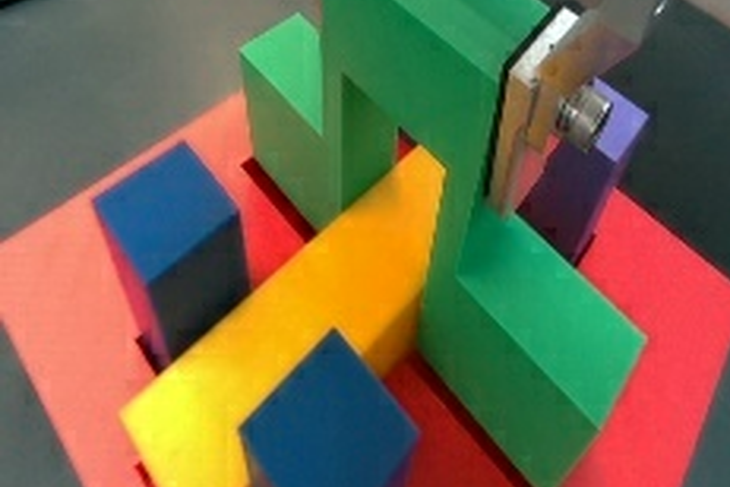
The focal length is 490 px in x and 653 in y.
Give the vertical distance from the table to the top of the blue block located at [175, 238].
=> 10.9 cm
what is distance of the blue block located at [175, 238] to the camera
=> 13.4 cm
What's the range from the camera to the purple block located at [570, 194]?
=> 19.3 cm
